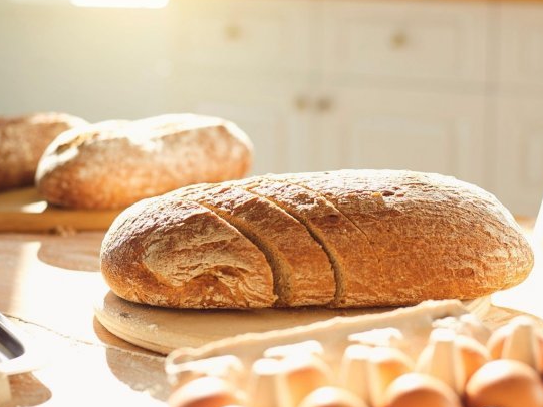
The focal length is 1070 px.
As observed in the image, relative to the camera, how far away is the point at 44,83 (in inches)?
162

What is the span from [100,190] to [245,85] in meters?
1.65

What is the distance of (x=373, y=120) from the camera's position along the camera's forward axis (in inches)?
116

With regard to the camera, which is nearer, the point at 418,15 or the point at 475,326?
the point at 475,326

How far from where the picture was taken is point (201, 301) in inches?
40.4

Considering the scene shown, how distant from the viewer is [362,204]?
3.42 ft

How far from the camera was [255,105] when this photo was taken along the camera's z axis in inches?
123

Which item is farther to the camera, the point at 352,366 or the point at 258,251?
the point at 258,251

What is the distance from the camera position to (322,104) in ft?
9.84

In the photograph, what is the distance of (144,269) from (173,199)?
9 cm

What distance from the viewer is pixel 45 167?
1593 millimetres

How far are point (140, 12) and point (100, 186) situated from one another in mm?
2376

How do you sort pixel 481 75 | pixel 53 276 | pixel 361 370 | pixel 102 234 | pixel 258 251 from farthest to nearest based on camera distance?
pixel 481 75, pixel 102 234, pixel 53 276, pixel 258 251, pixel 361 370

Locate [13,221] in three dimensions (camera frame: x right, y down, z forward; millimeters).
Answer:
(-365, 25, 1530)

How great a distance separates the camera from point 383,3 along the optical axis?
286 cm

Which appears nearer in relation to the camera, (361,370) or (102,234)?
(361,370)

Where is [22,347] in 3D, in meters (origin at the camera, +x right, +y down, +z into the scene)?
(-0.21, 0.12, 0.92)

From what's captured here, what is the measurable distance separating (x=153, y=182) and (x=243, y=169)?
0.17m

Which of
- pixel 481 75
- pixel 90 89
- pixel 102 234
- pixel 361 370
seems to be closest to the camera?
pixel 361 370

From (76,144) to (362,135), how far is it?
1.47 metres

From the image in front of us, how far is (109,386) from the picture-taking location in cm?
88

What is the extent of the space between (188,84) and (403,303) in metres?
2.31

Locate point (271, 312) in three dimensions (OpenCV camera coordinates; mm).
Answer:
(0, 105, 1034)
